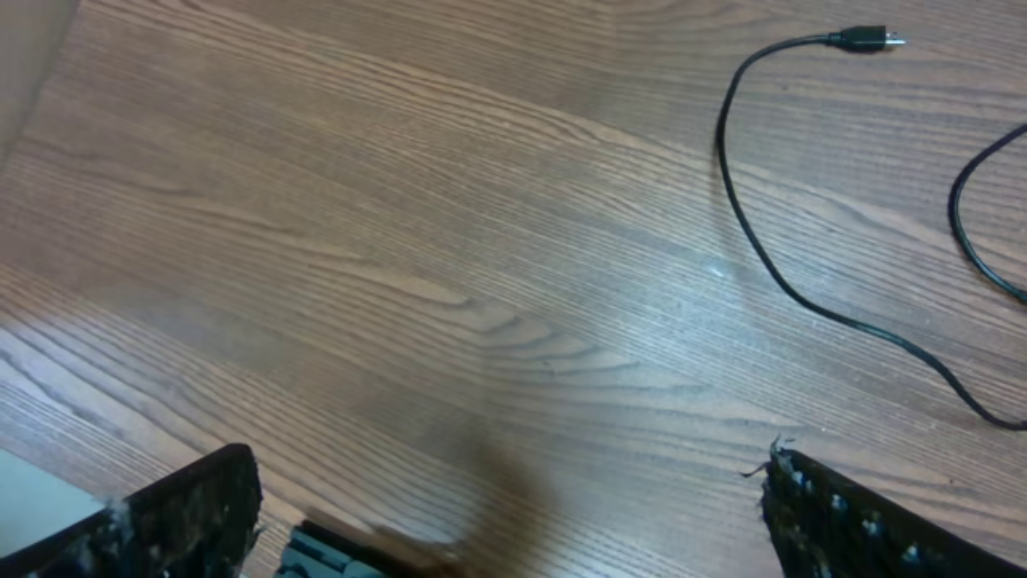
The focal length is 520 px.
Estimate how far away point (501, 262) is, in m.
0.402
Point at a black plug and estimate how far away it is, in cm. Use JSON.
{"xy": [860, 39], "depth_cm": 37.7}
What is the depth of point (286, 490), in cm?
40.5
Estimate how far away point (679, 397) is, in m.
0.372
